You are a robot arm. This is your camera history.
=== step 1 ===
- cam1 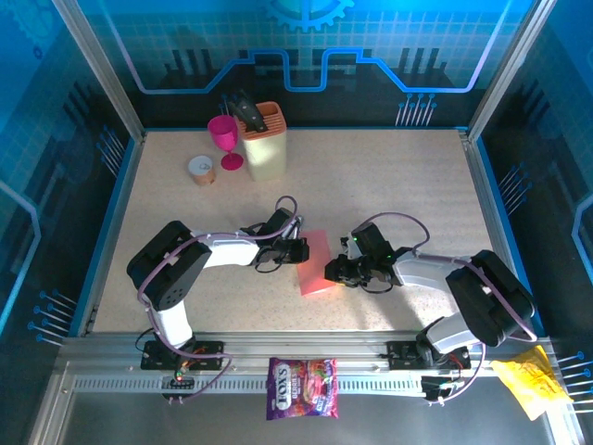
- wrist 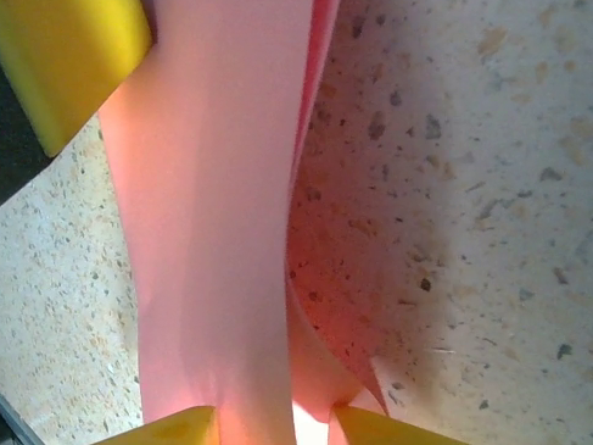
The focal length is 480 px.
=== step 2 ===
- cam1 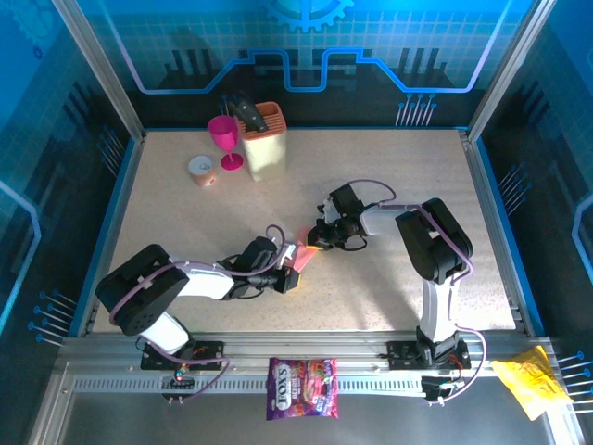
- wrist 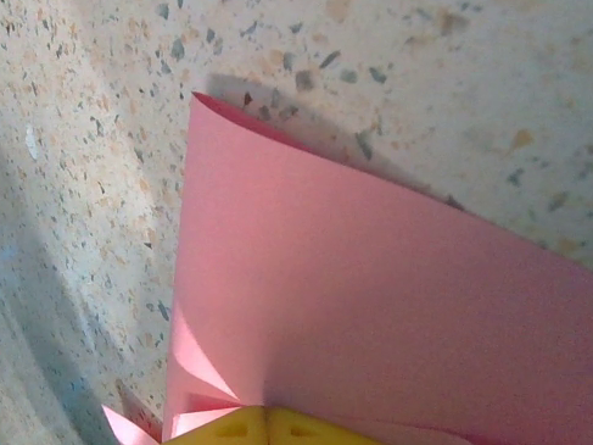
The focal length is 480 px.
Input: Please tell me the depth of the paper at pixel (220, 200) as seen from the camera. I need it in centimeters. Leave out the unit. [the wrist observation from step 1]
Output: 10.7
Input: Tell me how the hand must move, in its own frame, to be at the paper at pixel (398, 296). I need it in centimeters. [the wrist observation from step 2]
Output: right 1.6; up 3.9; back 1.5
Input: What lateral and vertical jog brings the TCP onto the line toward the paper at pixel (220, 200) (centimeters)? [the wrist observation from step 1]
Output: left 1.2; up 3.5
